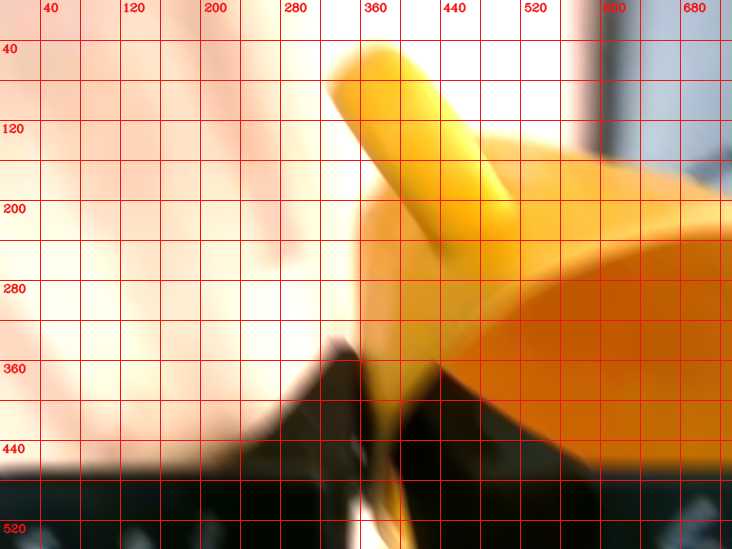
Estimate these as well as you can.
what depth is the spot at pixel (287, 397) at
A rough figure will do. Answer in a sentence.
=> In camera coordinates, the spot at pixel (287, 397) has a depth of 312 millimetres.
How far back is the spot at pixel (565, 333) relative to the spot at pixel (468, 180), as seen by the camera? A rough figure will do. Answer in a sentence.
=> With the spot at pixel (468, 180) set to zero depth, the spot at pixel (565, 333) sits at 55 millimetres.
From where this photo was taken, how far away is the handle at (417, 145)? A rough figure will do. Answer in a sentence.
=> In this image, the depth of the handle at (417, 145) is roughly 79 millimetres.
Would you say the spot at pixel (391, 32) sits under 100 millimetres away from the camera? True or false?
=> False.
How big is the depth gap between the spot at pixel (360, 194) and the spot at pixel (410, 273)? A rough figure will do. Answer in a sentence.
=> The spot at pixel (360, 194) sits deeper in the scene than the spot at pixel (410, 273), by 204 millimetres.
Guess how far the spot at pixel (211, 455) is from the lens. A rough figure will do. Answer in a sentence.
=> The picture puts the spot at pixel (211, 455) at a depth of 292 millimetres.
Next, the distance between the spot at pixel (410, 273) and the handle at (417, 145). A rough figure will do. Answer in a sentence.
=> From the spot at pixel (410, 273) to the handle at (417, 145) it is 23 millimetres.
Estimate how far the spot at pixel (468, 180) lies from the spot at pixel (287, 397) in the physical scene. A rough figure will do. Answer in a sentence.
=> In the real scene, the spot at pixel (287, 397) and the spot at pixel (468, 180) are separated by 258 millimetres, point to point.
